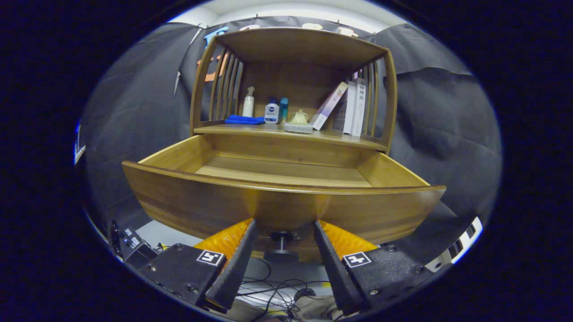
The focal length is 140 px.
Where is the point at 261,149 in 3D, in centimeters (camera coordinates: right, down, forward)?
(-9.0, -4.7, 44.0)

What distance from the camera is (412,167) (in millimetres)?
689

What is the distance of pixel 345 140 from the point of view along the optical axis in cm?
33.5

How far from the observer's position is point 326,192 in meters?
0.12

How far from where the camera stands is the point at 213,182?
117 mm

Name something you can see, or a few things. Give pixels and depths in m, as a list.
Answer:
- drawer floor [282,172]: 0.395 m
- wooden drawer [286,203]: 0.124 m
- small lotion bottle [271,112]: 0.593 m
- white pump bottle [248,103]: 0.583 m
- pale teapot [299,120]: 0.358 m
- countertop [286,133]: 0.332 m

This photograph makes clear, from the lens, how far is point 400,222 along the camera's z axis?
0.14 m

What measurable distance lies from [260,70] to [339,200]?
737 millimetres

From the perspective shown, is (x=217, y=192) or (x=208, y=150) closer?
(x=217, y=192)

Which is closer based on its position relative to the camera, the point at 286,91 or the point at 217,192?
the point at 217,192

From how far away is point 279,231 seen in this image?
13.5 centimetres

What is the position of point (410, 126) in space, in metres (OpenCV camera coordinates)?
(0.795, -0.278, 0.670)

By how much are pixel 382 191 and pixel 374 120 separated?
371 millimetres

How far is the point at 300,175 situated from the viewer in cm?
38.7

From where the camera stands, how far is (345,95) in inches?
18.25

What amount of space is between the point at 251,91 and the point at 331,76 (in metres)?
0.39

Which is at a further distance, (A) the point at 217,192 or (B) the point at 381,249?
(A) the point at 217,192

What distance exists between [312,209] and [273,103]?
1.904ft
